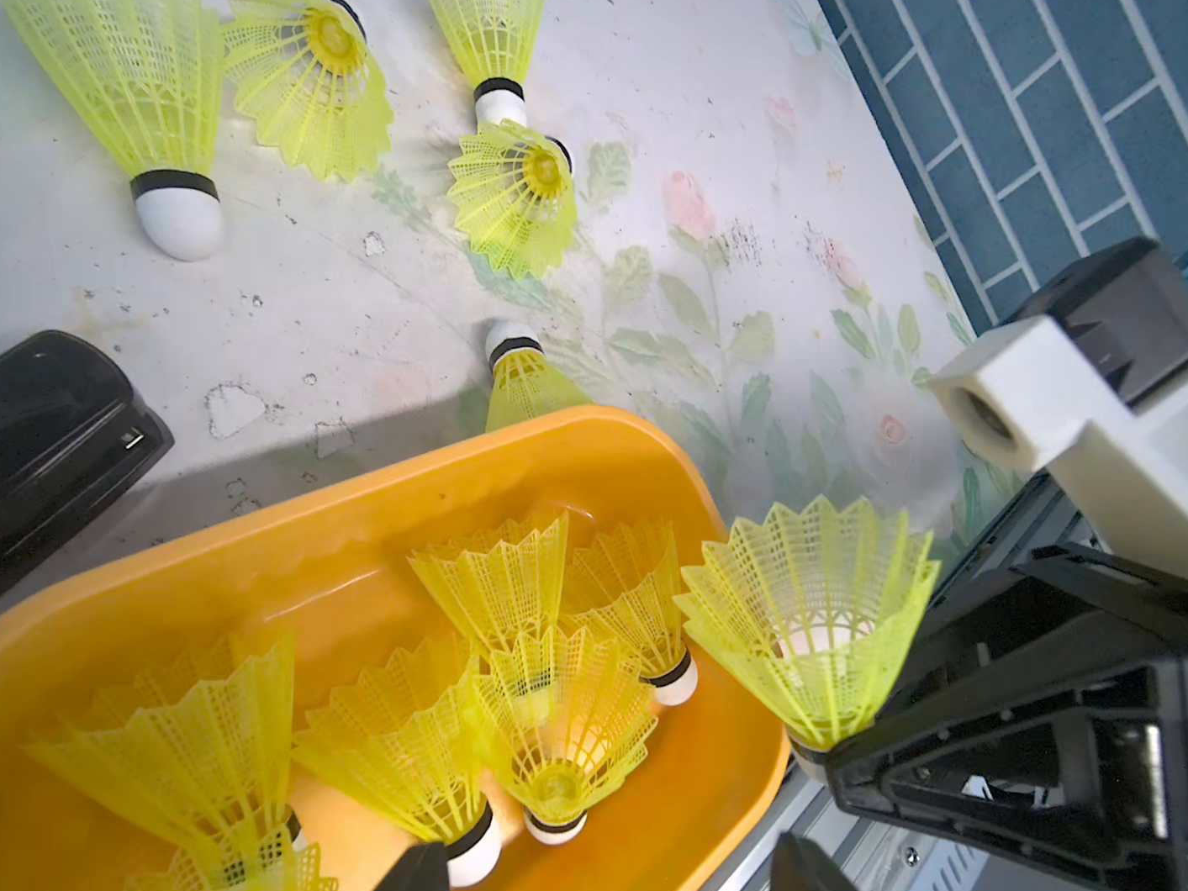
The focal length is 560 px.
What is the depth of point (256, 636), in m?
0.202
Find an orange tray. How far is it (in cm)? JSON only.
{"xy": [2, 859], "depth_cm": 13.9}
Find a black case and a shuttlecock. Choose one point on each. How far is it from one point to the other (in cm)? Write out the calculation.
Black case: pixel (30, 445), depth ≈ 15.4 cm
Shuttlecock: pixel (125, 46), depth ≈ 19.0 cm
Gap across the image ≈ 13.0 cm
Depth gap = 19.0 − 15.4 = 3.6 cm
Total distance = √(gap across the image² + depth gap²) = √(13.0² + 3.6²) = 13.5 cm
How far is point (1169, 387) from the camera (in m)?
0.129
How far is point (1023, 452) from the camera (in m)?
0.140
